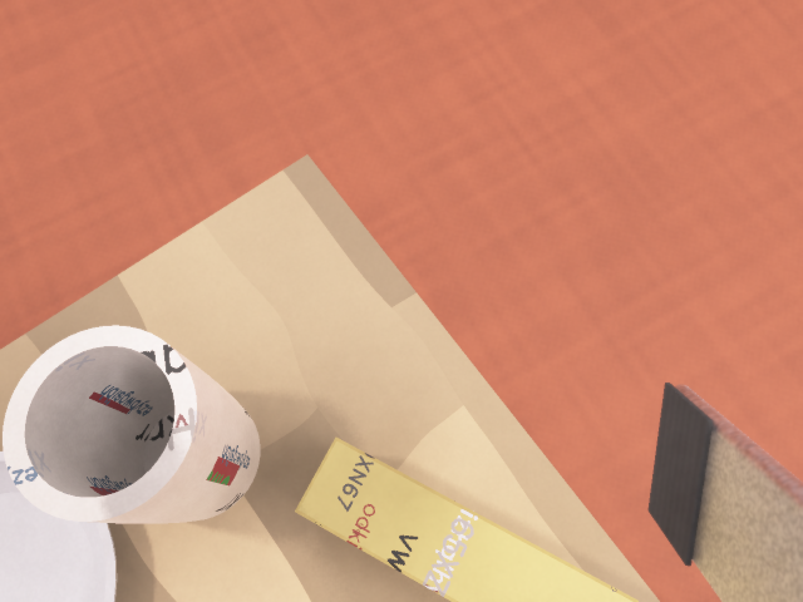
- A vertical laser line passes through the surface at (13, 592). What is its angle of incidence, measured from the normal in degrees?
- 0°
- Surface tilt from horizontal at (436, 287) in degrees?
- 0°
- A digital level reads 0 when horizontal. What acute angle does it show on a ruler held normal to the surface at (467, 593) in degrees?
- 90°
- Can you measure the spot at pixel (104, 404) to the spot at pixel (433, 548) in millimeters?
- 86 millimeters
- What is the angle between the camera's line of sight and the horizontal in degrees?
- 71°
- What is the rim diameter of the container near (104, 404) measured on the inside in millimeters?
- 31 millimeters
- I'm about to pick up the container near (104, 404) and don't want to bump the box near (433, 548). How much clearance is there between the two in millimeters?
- 19 millimeters
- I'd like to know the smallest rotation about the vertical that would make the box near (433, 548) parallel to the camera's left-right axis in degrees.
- 28°
